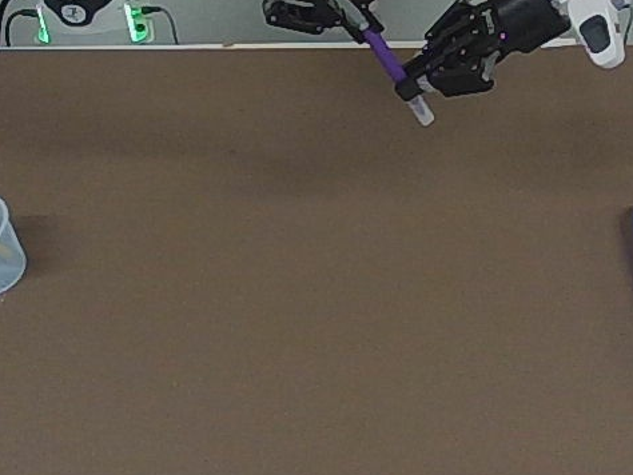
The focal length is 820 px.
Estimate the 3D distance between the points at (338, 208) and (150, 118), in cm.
30.7
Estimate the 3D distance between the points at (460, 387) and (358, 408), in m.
0.119
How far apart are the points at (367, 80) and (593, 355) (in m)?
0.505
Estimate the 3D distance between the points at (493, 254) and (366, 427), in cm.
28.2
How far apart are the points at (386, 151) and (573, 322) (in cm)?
33.9
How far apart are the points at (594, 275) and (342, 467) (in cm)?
39.6
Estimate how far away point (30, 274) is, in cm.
100.8
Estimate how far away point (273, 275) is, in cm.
101.3
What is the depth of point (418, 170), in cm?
111.2
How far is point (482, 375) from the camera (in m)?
0.944
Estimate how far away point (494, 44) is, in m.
0.767
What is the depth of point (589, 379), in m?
0.942
